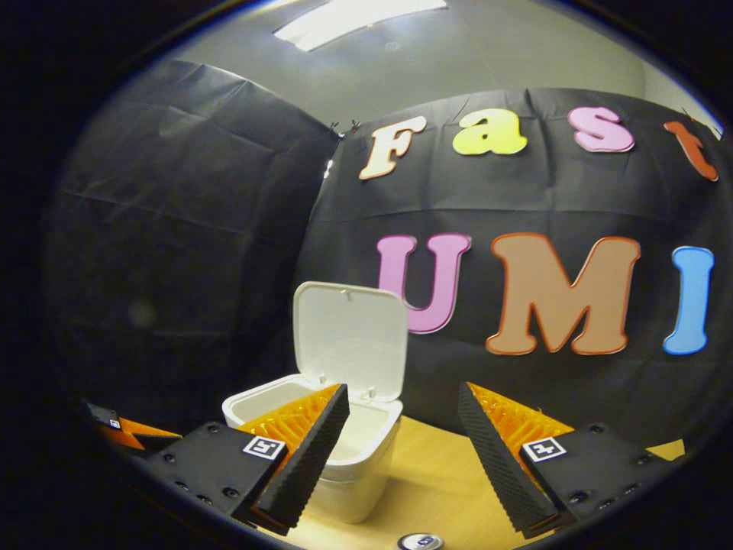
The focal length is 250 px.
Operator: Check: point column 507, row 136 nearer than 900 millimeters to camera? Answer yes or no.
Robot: Yes.
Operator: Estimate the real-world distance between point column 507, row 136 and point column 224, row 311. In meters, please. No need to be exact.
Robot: 1.15
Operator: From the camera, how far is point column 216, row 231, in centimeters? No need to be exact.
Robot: 79
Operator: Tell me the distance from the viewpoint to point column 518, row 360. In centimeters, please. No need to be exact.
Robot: 46
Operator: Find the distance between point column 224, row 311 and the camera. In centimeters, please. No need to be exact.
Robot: 81
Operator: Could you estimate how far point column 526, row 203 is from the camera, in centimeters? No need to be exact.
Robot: 51
